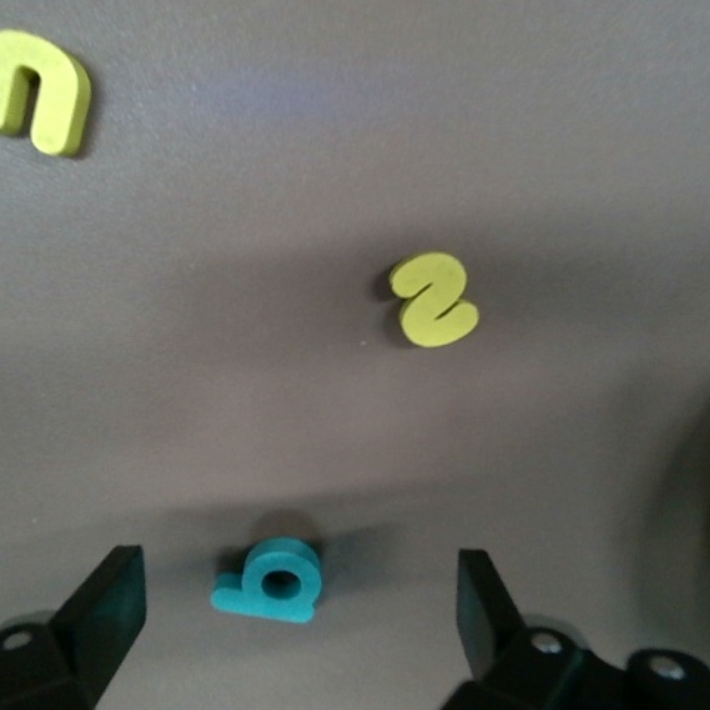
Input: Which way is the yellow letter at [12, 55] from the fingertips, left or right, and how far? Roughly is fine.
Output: 0.07 m left.
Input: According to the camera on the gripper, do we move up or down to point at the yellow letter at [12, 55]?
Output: Up.
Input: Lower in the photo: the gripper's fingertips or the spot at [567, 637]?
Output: The spot at [567, 637].
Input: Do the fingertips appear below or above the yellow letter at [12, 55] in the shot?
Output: Below.
